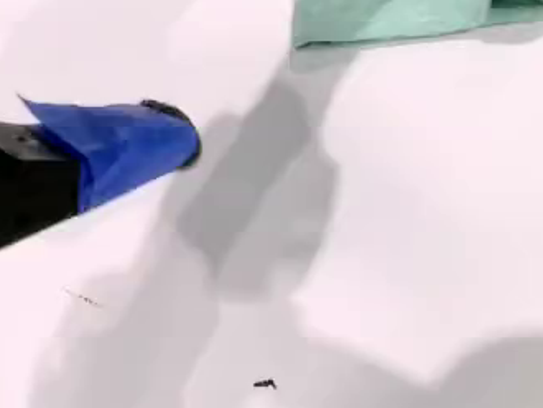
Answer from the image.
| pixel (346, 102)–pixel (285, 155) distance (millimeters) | 18 |
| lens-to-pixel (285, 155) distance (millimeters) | 148 |
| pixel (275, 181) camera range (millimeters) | 149 |
